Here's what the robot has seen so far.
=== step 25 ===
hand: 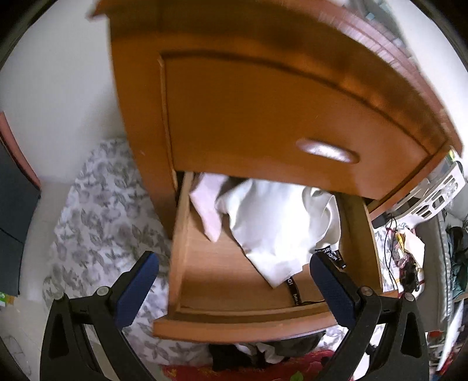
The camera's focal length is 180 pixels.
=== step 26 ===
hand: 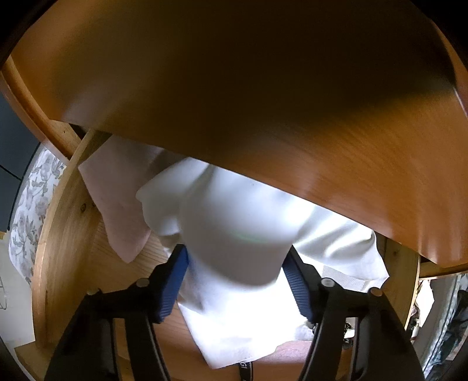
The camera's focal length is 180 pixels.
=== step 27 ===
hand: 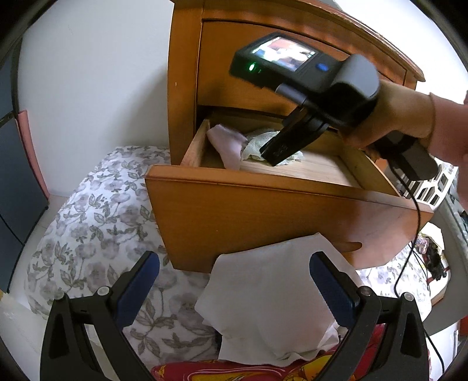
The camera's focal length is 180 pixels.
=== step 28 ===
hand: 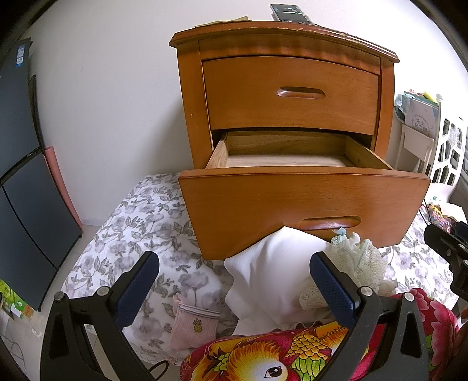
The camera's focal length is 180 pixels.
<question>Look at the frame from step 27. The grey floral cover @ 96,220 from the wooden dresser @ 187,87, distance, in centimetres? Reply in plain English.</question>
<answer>The grey floral cover @ 96,220 and the wooden dresser @ 187,87 sit about 40.7cm from each other.</answer>
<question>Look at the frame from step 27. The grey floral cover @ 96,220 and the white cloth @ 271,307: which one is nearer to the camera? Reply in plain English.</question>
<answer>Of the grey floral cover @ 96,220 and the white cloth @ 271,307, the shallower in depth is the white cloth.</answer>
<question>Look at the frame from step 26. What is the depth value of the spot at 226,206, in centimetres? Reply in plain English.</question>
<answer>The camera is separated from the spot at 226,206 by 9.4cm.</answer>
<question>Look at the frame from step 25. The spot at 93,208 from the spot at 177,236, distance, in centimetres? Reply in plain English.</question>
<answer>The direct distance between the spot at 93,208 and the spot at 177,236 works out to 43.2cm.</answer>
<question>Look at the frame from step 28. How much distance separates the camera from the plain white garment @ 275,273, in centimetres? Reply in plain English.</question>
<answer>The plain white garment @ 275,273 sits 19.7cm from the camera.</answer>
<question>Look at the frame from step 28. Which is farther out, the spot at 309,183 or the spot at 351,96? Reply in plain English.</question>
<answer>Seen from the camera, of the spot at 309,183 and the spot at 351,96 the further one is the spot at 351,96.</answer>
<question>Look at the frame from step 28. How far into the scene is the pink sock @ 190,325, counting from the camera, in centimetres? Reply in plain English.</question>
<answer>The pink sock @ 190,325 lies at roughly 24.7cm from the camera.</answer>
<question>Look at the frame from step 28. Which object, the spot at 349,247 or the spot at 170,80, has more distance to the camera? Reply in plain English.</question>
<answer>Of the spot at 349,247 and the spot at 170,80, the one with the larger depth is the spot at 170,80.</answer>
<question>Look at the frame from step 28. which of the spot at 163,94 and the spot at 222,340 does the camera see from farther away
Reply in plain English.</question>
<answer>Of the spot at 163,94 and the spot at 222,340, the more remote from the camera is the spot at 163,94.</answer>
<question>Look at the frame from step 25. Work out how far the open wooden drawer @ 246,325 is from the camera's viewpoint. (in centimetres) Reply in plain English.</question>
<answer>The depth of the open wooden drawer @ 246,325 is 15.2cm.</answer>
